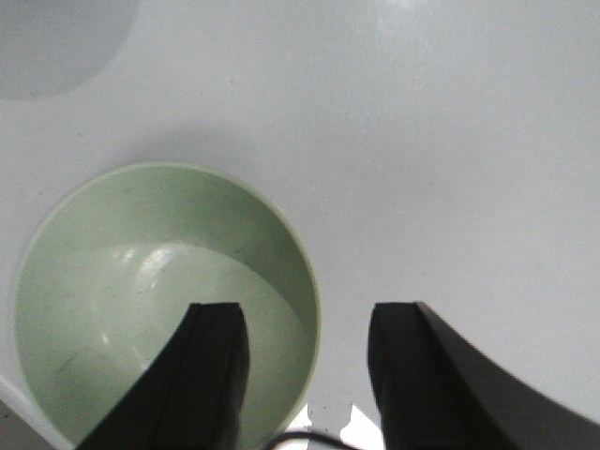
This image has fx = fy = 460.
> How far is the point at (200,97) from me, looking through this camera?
Around 24.9 cm.
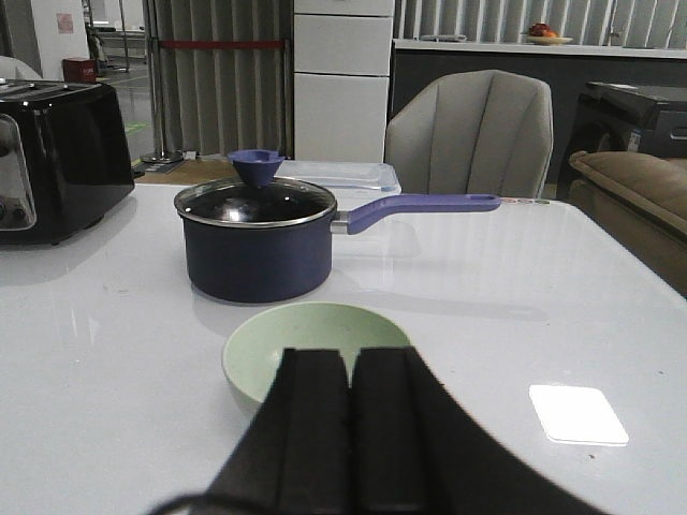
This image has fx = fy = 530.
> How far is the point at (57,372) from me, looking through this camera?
Around 43.4 cm.
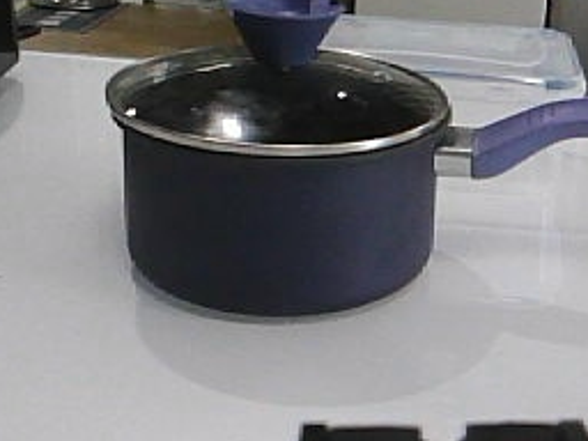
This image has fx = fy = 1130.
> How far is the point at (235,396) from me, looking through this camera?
Around 49.2 cm.
